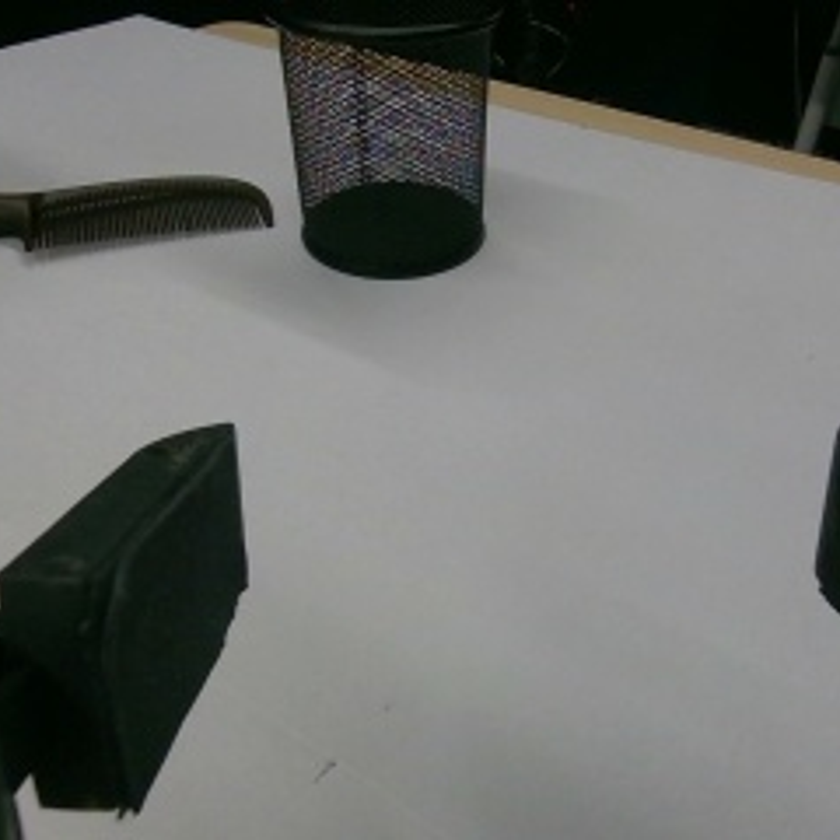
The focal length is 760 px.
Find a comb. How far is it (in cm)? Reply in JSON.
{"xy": [141, 208], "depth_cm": 35.1}
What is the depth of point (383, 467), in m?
0.238
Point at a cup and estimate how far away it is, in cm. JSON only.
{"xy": [386, 61], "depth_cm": 26.2}
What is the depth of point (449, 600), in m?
0.202
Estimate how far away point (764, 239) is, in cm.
35.4
